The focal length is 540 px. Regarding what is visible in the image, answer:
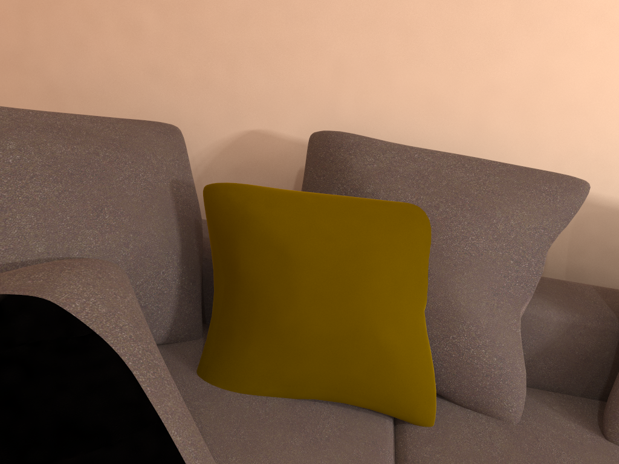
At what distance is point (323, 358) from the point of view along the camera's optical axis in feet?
3.80

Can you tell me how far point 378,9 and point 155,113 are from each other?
81cm

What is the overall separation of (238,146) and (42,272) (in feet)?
3.19

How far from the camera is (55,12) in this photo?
1.76 m

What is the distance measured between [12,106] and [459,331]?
1.68 metres

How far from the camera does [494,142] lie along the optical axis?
67.1 inches

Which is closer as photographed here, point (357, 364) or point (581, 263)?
point (357, 364)

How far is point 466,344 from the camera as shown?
49.4 inches

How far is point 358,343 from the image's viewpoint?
45.5 inches

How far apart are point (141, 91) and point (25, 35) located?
0.43 metres

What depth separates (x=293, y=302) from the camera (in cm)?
116

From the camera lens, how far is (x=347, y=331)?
1153 millimetres

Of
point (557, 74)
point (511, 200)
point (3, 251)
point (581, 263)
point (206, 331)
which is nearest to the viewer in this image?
point (3, 251)

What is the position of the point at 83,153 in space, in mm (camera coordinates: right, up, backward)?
(-517, 180, -1224)

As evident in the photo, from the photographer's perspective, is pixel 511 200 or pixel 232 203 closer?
pixel 232 203

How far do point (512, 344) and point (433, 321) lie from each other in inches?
7.8

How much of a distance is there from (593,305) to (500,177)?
0.43 meters

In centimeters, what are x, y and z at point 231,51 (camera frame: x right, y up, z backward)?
(-25, 58, -172)

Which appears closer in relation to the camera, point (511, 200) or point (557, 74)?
point (511, 200)

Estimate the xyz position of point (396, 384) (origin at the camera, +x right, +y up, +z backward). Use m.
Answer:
(0.19, -0.34, -1.18)

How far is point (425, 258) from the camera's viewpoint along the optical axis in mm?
1278

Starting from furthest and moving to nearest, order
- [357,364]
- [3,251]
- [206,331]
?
1. [206,331]
2. [357,364]
3. [3,251]

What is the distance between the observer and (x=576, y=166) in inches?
66.6
